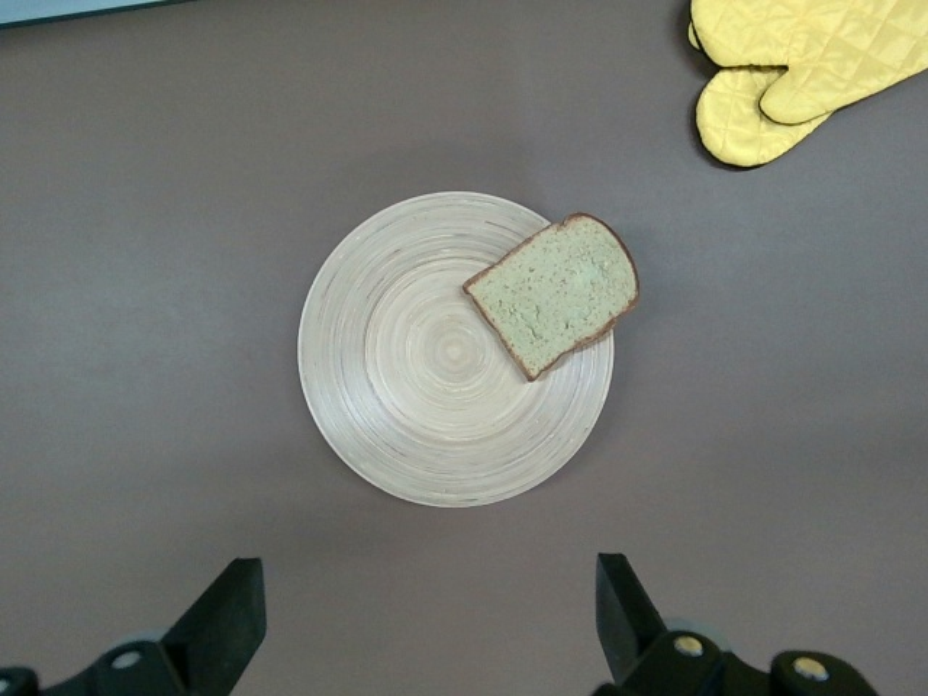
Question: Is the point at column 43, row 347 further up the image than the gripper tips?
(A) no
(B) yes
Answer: B

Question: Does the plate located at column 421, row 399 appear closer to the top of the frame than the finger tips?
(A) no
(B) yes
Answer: B

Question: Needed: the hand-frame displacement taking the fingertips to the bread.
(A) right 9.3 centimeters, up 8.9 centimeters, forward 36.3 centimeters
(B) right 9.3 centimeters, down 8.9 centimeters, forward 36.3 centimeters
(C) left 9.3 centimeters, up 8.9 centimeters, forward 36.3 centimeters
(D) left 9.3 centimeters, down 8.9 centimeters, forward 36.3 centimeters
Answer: A

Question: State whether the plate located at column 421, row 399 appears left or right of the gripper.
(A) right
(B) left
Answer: B

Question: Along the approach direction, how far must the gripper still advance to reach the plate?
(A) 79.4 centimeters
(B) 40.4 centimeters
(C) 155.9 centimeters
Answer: B

